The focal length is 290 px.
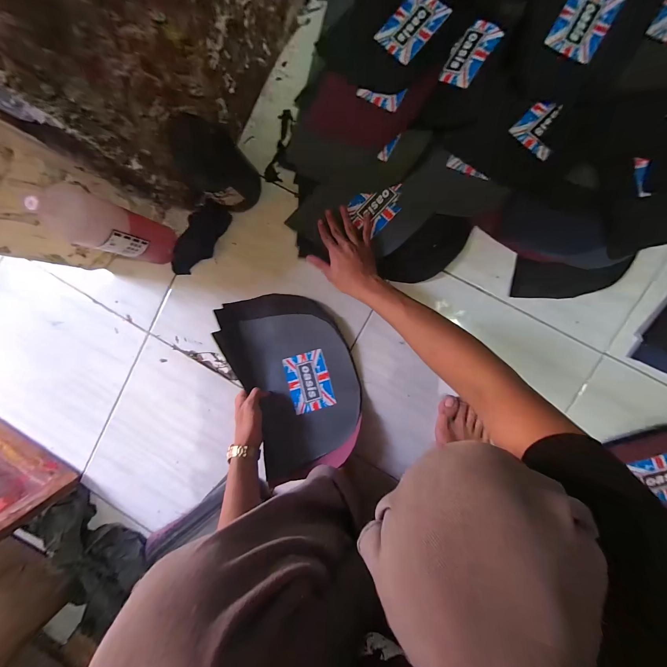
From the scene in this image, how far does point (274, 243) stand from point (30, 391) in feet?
2.318

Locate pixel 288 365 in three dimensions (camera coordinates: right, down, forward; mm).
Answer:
(-91, 65, 581)

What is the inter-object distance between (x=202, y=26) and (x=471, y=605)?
64.8 cm

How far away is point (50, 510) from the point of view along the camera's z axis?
63.1 centimetres

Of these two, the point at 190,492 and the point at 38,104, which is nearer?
the point at 38,104

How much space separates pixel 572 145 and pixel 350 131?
15.54 inches

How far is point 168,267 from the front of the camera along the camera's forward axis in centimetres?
61.2

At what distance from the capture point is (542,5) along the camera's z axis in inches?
19.53

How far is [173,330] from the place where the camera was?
0.628 m

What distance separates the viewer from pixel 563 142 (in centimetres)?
51.7

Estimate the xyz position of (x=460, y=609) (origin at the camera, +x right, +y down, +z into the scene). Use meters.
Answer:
(0.059, 0.128, 0.135)

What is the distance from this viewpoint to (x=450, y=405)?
1.749ft

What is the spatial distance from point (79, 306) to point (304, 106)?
0.637 m

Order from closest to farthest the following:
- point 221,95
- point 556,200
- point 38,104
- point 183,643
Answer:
1. point 183,643
2. point 38,104
3. point 221,95
4. point 556,200

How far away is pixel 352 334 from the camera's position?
22.29 inches

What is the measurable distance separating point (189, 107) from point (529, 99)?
58.0 centimetres

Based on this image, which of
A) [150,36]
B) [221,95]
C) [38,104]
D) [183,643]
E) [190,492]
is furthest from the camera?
[190,492]

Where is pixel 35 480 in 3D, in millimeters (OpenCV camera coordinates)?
(-665, 328, 648)

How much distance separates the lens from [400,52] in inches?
20.90

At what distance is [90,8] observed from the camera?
0.289 m

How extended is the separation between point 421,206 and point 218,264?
0.417m

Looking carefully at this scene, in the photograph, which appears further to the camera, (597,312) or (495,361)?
(597,312)
